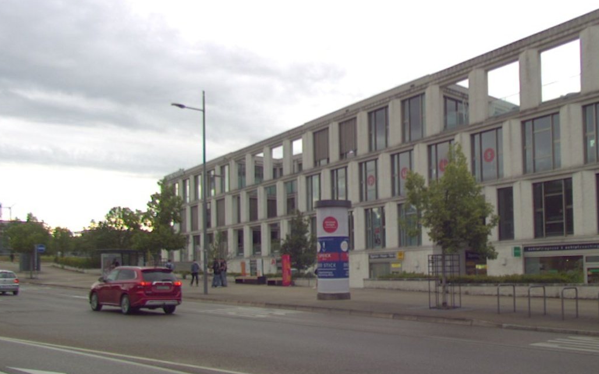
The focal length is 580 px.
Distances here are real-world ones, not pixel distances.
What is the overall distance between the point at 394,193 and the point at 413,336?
108 feet

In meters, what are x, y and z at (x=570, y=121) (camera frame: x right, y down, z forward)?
(15.66, -3.71, 32.59)

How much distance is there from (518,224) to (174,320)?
24030 millimetres

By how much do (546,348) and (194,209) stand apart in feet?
238

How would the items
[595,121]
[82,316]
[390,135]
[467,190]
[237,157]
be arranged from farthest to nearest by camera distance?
[237,157]
[390,135]
[595,121]
[82,316]
[467,190]

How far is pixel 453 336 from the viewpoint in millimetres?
13583

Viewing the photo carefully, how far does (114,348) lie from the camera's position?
1117 cm

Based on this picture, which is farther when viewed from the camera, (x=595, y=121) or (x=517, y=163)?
(x=517, y=163)

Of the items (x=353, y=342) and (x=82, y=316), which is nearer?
(x=353, y=342)

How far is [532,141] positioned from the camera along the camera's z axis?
35.1 meters

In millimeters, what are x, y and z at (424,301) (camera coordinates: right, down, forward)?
(4994, 4460, 22638)

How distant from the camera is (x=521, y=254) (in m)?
34.6

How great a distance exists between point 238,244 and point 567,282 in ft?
168

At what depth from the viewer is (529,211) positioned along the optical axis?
34585mm

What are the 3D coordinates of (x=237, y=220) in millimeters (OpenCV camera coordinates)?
(-7271, 3978, 71194)

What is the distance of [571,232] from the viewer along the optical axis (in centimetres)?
3229

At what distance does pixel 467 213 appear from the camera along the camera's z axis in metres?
18.5

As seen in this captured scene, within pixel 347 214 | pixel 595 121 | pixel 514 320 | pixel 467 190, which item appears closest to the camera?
pixel 514 320

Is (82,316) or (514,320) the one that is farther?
(82,316)

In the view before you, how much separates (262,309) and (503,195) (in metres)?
20.6

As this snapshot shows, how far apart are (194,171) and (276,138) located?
2244 cm

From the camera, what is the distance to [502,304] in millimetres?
20757

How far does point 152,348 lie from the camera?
36.8ft
